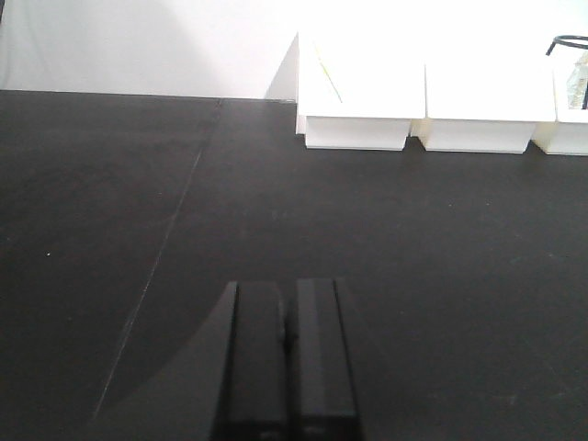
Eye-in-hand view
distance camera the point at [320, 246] Roughly 41.1 cm from the viewpoint.
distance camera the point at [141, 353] Roughly 30.3 cm from the viewpoint.
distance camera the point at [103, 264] Roughly 38.2 cm from the viewpoint.
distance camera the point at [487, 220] Roughly 45.7 cm from the viewpoint.
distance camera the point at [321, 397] Roughly 7.4 cm from the viewpoint.
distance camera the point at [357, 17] Roughly 71.0 cm from the viewpoint.
